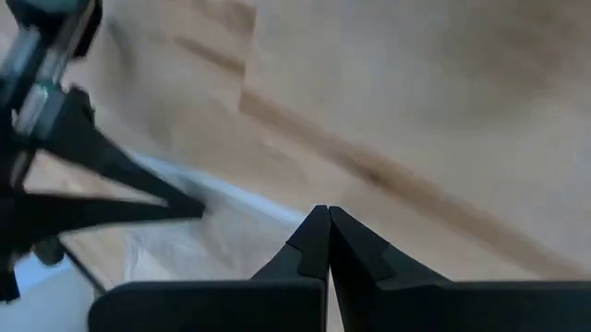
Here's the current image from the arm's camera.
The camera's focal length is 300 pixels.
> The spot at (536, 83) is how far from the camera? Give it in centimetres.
The spot at (536, 83) sits 7.6 cm from the camera.
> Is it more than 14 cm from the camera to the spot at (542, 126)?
no
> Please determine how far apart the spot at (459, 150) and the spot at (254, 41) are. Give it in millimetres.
distance from the spot at (459, 150) to the spot at (254, 41) is roughly 85 mm
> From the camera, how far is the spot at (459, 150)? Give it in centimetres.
From where the picture was taken, the spot at (459, 150) is about 8.9 cm away.
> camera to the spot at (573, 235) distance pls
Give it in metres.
From where the picture was taken, the spot at (573, 235) is about 0.080 m away.
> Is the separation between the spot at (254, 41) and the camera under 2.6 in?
no
